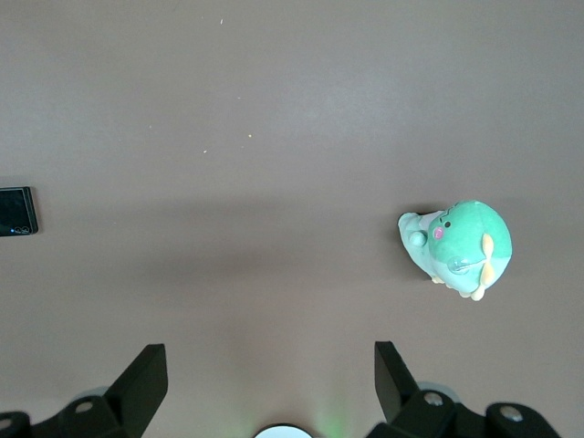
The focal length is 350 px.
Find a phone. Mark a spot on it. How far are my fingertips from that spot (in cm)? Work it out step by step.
Where the fingertips would meet: pixel (270, 349), depth ≈ 16.4 cm
Phone: pixel (17, 210), depth ≈ 60.1 cm
Forward = object depth − fingertip depth = 60.1 − 16.4 = 43.7 cm
Right of the fingertips ≈ -46.4 cm
Down from the fingertips ≈ -7.7 cm
Distance = √(forward² + right² + down²) = √(43.7² + (-46.4)² + (-7.7)²) = 64.2 cm
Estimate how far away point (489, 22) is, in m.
0.546
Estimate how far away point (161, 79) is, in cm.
56.8
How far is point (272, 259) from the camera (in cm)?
63.3
